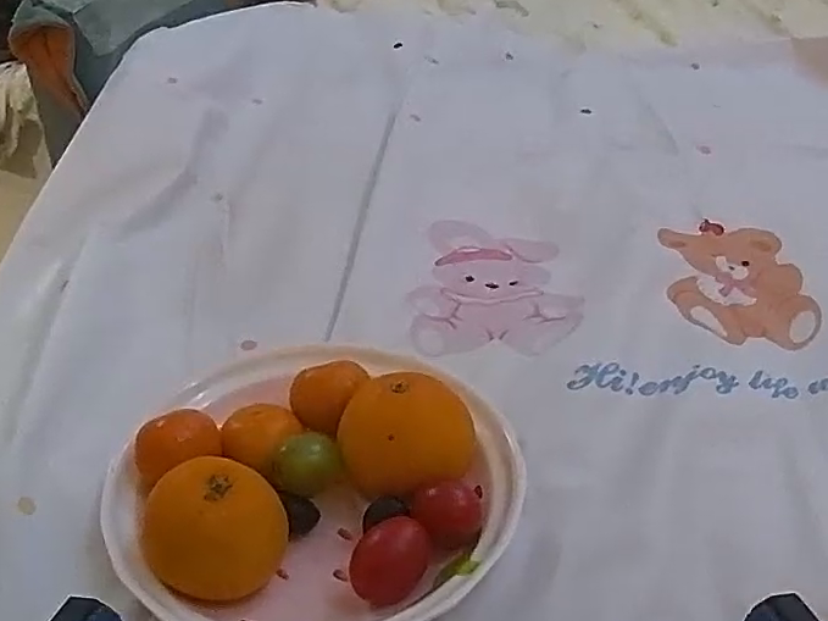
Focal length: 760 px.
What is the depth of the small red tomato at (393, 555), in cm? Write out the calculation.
Real size ≈ 3.9 cm
Opposite edges: (362, 597), (417, 524)
Apparent size = √((417 - 362)² + (597 - 524)²) = 91 px
Distance from the camera = focal length · real size / apparent size = 760 · 3.9 / 91 = 32.6 cm
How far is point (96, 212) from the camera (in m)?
0.52
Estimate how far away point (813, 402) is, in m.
0.38
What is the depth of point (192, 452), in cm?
33.9
